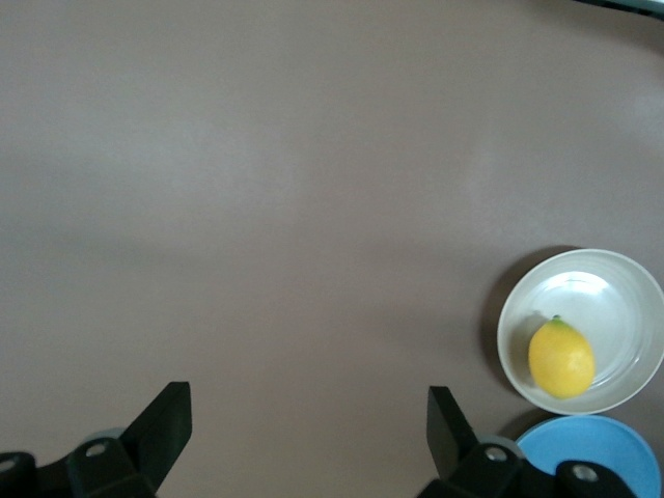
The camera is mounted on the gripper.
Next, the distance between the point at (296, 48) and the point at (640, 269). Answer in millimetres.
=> 460 millimeters
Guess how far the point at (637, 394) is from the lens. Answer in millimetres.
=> 494 millimeters
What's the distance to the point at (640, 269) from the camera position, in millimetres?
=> 448 millimeters
